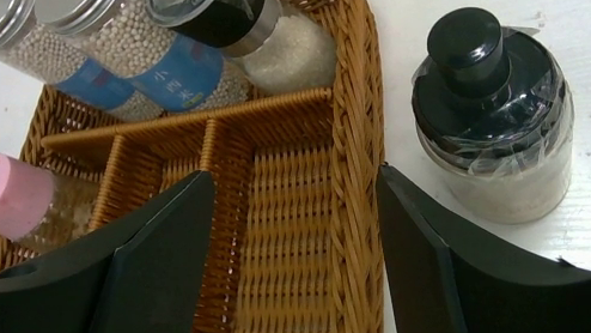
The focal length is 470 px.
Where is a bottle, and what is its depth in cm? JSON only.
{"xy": [492, 102], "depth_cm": 17.3}
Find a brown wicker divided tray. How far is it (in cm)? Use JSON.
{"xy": [287, 326], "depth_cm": 28.0}
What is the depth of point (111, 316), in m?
0.074
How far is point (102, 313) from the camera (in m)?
0.070
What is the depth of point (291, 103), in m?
0.285
